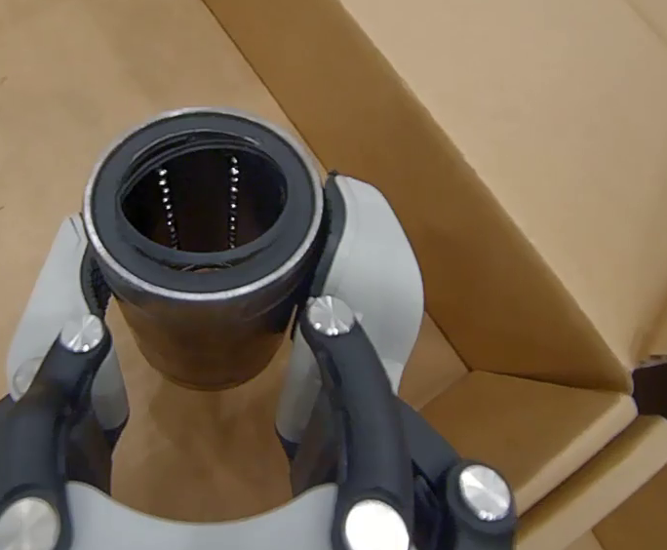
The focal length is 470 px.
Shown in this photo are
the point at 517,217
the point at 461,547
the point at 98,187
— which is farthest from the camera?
the point at 517,217

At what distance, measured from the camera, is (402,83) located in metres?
0.129

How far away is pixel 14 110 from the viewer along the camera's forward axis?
16.3 centimetres

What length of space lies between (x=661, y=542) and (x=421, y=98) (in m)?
0.152

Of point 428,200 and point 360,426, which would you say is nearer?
point 360,426

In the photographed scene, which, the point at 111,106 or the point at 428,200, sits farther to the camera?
the point at 111,106

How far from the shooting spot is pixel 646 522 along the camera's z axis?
16.6 centimetres

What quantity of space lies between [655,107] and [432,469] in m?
0.193

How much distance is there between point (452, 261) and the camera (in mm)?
159

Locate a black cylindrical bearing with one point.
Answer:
[202, 227]

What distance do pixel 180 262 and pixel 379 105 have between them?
0.083 meters

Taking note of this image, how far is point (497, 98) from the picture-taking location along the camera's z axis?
0.142 meters

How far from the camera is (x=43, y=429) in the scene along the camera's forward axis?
0.066 m

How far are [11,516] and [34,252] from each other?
0.441 ft

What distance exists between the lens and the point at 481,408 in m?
0.160

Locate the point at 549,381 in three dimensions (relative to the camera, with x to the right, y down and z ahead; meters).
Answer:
(0.061, 0.030, 0.153)

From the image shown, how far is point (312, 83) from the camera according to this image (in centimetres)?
16.0

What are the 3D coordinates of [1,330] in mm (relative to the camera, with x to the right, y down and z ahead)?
(-123, 22, 154)
